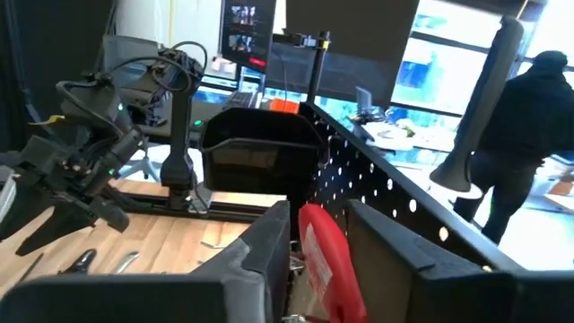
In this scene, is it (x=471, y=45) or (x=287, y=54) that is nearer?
(x=287, y=54)

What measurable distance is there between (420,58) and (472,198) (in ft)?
7.238

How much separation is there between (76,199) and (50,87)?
2.704 metres

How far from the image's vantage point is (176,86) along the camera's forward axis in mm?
626

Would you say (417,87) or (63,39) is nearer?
(63,39)

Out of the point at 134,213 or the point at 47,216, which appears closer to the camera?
the point at 47,216

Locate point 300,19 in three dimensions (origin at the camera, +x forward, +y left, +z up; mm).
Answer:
(3097, -83, 1538)

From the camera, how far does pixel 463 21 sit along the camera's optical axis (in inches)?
130.09

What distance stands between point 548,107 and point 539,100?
5.6 cm

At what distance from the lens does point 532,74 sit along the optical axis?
5.522ft

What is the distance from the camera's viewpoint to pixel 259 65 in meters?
1.113

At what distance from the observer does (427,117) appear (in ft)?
12.226

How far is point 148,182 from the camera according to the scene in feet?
3.004

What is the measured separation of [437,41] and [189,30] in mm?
2759

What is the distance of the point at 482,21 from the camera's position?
10.909 ft

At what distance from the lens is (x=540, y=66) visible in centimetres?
167.5

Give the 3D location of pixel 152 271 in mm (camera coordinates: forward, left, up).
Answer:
(608, 295, -230)
